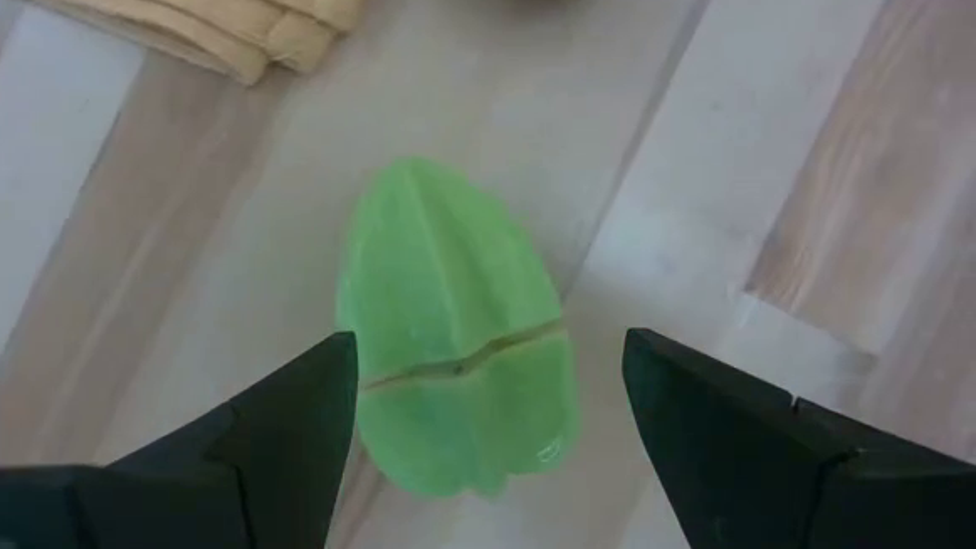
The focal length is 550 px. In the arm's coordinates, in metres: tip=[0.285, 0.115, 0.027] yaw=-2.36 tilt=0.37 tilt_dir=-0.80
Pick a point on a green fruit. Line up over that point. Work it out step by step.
Green fruit: at (456, 355)
Spot straight below the gripper: (492, 348)
Gap right in the picture ~ -0.007 m
Gap up in the picture ~ -0.001 m
Picture right, in the arm's axes = (cos(yaw), sin(yaw)) = (cos(-2.36), sin(-2.36)) = (-0.710, -0.704)
Picture up, in the arm's axes = (-sin(yaw), cos(yaw)) = (0.704, -0.710)
Move = gap right * picture right + gap up * picture up = -0.007 * (-0.710, -0.704) + (-0.001) * (0.704, -0.710) = (0.004, 0.006) m
Target = tip + move = (0.285, 0.115) + (0.004, 0.006) = (0.289, 0.121) m
Distance to move = sqrt(0.004**2 + 0.006**2) = 0.007 m
Lined up to begin with (within 0.02 m)? 0.007 < 0.02, so yes
